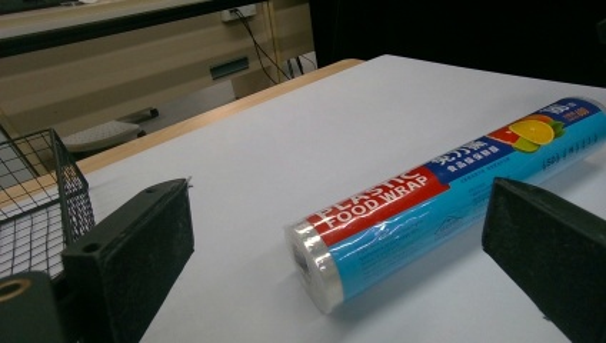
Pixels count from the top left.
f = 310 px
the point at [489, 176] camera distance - 8.7 inches
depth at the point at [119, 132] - 59.7 inches
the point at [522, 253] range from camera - 3.1 inches
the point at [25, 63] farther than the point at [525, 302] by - 33.4 inches
